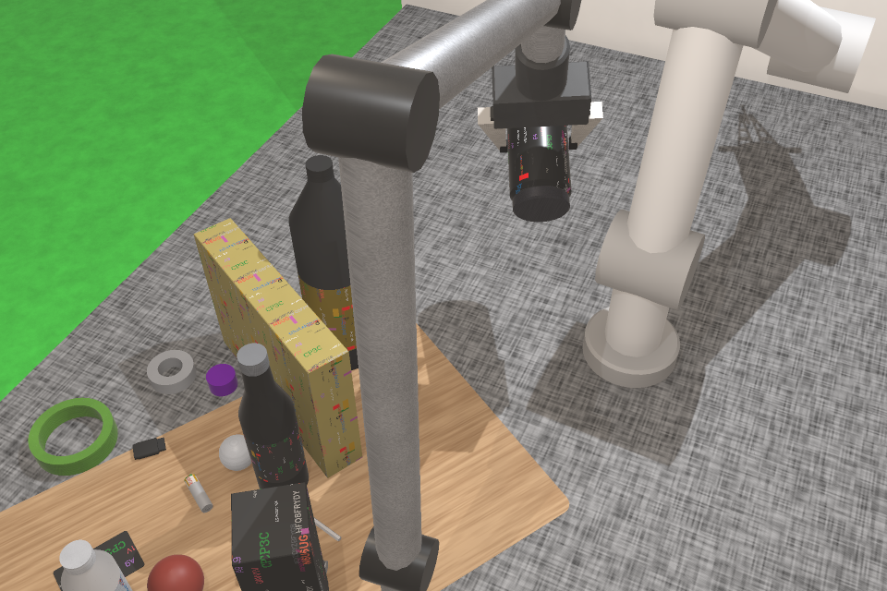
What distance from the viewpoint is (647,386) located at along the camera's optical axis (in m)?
1.13

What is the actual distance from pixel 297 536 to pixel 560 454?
404mm

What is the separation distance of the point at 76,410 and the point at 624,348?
70.1 centimetres

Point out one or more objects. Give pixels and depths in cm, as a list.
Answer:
- cap (222, 379): 112.1 cm

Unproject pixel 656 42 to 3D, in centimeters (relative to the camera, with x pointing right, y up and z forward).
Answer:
(41.2, 48.8, 168.0)

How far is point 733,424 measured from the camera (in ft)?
3.59

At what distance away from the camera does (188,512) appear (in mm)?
1011

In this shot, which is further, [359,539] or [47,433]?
[47,433]

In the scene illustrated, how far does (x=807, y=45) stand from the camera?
0.99 m

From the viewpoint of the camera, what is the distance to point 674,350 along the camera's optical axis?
1.13 metres

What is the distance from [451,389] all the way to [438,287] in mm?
188

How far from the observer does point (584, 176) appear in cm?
144.5

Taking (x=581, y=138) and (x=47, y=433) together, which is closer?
(x=581, y=138)

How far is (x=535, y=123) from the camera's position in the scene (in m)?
0.90

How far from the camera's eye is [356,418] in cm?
100.3

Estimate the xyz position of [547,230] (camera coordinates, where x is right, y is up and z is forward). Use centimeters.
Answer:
(16.2, 10.1, 135.2)

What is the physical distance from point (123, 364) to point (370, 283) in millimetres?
762

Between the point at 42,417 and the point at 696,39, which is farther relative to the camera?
the point at 42,417
